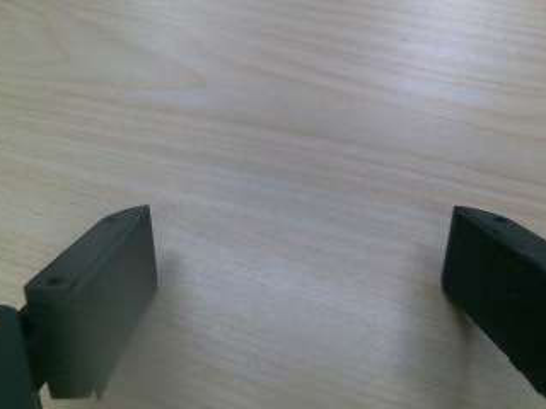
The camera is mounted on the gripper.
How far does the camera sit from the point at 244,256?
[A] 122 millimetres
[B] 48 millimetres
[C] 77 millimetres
A
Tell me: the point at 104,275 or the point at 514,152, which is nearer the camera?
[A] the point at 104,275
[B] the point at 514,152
A
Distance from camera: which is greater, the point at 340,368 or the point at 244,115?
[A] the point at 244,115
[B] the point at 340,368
A
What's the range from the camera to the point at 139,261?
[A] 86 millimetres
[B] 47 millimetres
A
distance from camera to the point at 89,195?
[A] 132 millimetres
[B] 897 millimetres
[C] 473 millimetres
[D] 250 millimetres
A
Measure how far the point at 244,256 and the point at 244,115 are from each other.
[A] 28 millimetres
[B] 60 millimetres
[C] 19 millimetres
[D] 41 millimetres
B
